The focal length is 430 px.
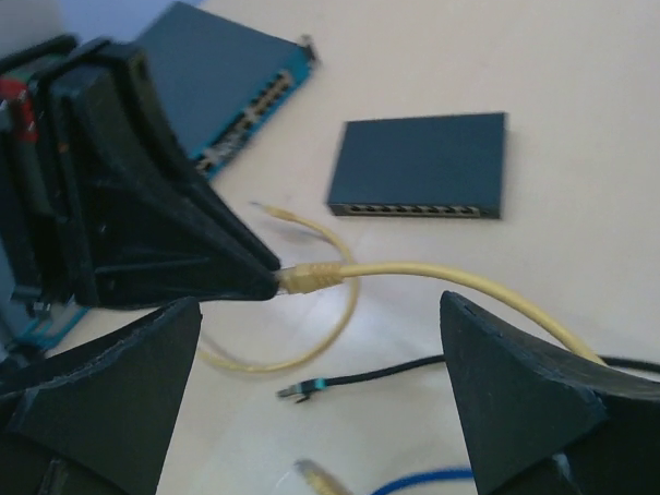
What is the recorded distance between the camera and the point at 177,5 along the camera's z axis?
611 mm

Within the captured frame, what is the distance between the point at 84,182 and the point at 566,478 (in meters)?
0.16

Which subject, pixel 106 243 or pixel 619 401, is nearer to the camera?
pixel 619 401

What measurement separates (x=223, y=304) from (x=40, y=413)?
356 millimetres

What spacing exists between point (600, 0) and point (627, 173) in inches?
8.12

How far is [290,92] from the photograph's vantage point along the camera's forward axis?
20.18 inches

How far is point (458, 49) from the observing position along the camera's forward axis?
457 mm

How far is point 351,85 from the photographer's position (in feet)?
1.60

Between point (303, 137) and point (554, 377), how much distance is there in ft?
1.42

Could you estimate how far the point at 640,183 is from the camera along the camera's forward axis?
333mm

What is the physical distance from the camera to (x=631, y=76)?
375 mm

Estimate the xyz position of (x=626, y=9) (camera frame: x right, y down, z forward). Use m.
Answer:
(0.284, -0.228, 0.406)

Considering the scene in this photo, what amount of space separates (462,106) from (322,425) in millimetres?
323

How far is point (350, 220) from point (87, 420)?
1.115 ft

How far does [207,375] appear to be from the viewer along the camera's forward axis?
0.39 metres

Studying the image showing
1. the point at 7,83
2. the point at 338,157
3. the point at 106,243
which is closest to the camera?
the point at 7,83

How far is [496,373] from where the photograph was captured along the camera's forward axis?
3.80 inches

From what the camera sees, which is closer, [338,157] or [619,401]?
[619,401]

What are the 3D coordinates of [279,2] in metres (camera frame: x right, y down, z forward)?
(-0.071, -0.347, 0.608)

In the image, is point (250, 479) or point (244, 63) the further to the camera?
point (244, 63)

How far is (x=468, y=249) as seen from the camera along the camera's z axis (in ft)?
1.18

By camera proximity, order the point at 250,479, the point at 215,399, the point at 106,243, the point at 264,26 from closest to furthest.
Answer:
the point at 106,243 < the point at 250,479 < the point at 215,399 < the point at 264,26

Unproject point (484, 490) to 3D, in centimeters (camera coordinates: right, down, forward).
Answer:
(3.8, 6.0, 10.6)
